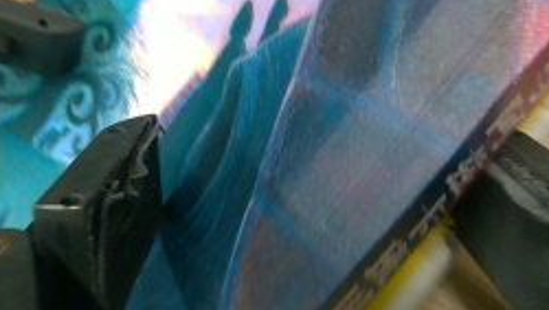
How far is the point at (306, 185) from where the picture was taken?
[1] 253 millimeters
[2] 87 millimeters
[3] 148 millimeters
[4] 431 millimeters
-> [2] 87 millimeters
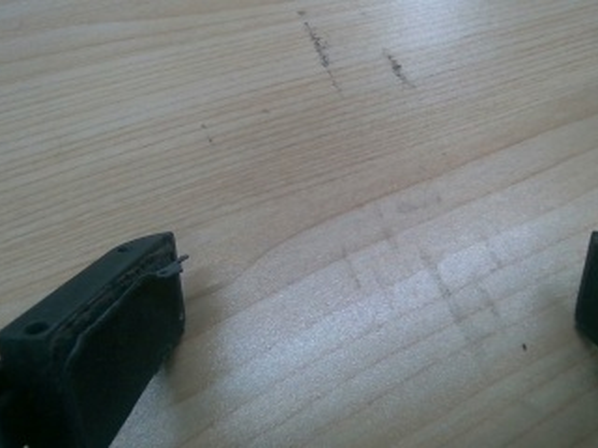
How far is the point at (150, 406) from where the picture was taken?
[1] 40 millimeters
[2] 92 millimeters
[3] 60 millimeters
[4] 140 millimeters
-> [2] 92 millimeters
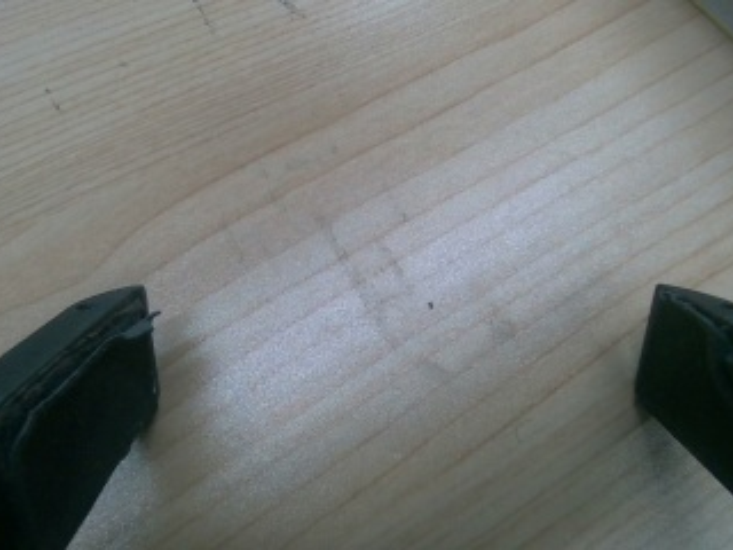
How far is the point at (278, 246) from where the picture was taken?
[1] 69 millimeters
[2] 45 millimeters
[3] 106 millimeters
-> [3] 106 millimeters
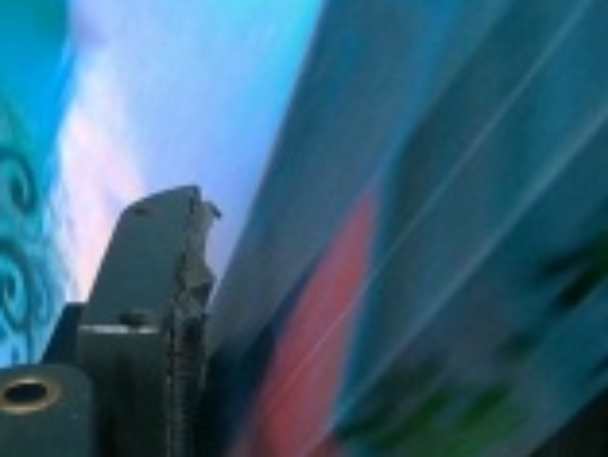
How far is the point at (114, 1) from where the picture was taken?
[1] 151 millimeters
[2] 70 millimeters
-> [1] 151 millimeters
